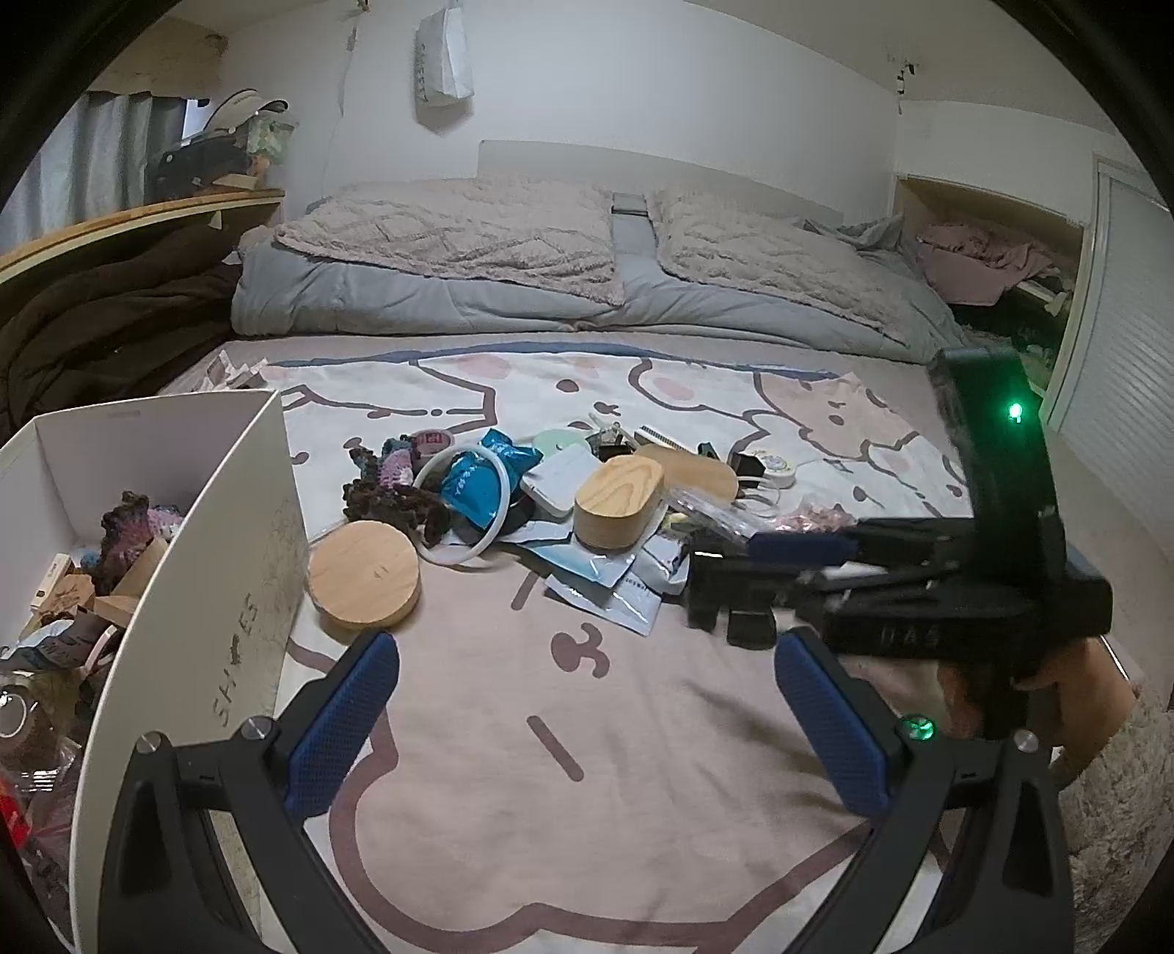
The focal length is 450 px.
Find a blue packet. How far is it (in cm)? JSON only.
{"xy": [470, 488], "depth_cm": 28.9}
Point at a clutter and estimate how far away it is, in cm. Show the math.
Location: (617, 501)
Endpoints: (585, 482), (649, 519)
Size in pixels = sqrt((649 - 585)**2 + (519 - 482)**2) = 74 px
Real size ~ 4.8 cm
Distance = focal length * real size / size in pixels = 450 * 4.8 / 74 = 29.2 cm
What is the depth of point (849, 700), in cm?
7.1
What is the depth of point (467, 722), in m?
0.189
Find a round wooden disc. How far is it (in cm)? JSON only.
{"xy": [365, 571], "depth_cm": 23.3}
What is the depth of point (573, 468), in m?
0.328
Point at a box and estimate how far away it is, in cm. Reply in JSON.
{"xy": [250, 588], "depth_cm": 16.2}
